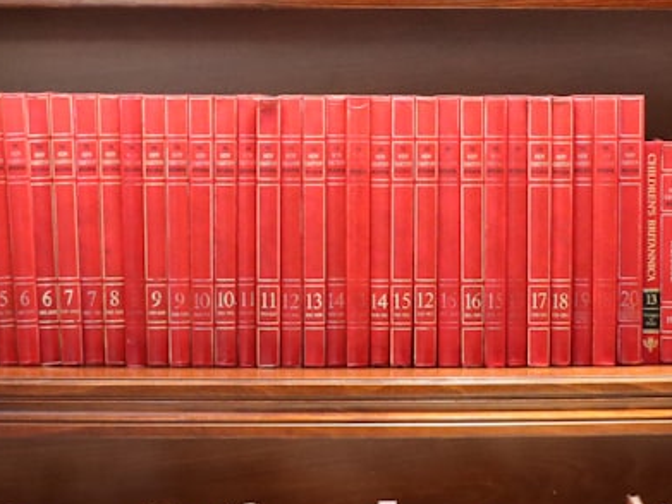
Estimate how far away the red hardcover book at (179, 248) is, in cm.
147.4
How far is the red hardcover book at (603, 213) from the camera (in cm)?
149.1
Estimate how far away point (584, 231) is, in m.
1.491
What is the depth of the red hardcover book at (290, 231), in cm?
148.0
